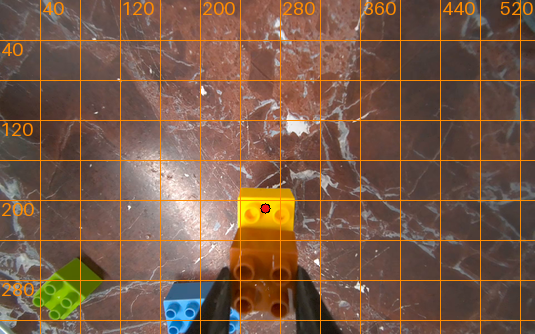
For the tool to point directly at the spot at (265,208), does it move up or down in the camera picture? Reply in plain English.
Up from the camera's view.
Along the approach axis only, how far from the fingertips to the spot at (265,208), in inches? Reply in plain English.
Around 0.9 inches forward.
